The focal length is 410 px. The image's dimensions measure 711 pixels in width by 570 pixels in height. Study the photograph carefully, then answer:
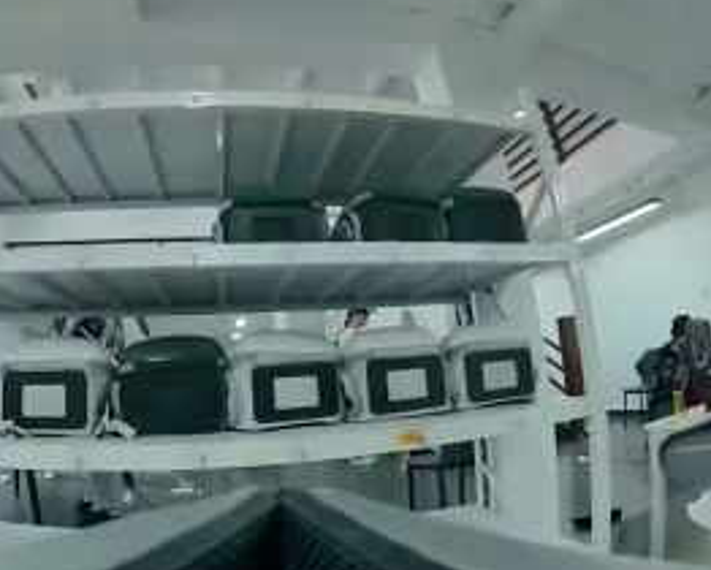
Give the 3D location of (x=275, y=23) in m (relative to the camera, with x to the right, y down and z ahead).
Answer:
(-0.327, -1.215, 1.675)

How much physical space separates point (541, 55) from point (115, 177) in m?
2.37

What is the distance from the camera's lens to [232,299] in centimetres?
132.2

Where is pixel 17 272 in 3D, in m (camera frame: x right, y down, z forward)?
(-0.724, -0.030, 0.696)

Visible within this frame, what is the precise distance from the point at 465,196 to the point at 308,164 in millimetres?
526

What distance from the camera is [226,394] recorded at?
0.96 metres

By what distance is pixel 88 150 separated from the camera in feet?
3.37

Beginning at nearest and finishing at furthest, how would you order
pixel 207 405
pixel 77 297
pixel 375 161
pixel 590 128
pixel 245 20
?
pixel 207 405 < pixel 77 297 < pixel 375 161 < pixel 245 20 < pixel 590 128

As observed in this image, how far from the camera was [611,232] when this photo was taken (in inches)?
193.77

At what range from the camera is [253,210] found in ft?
3.37

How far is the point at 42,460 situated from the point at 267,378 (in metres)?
0.55

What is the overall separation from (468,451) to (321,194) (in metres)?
1.20

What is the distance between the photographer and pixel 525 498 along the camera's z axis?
1.42 metres

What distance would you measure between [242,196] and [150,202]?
601 mm

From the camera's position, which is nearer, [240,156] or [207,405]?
[207,405]

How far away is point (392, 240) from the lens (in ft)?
3.54

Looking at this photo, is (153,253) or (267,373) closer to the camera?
(153,253)

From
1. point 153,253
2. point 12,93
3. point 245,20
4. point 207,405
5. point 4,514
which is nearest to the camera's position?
point 153,253

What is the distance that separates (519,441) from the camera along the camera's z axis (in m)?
1.49

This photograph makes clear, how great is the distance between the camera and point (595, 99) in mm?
2415

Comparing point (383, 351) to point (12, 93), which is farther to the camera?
point (12, 93)

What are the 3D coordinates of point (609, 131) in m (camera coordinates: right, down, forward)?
(2.827, -1.655, 4.148)

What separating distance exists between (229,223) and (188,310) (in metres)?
0.52
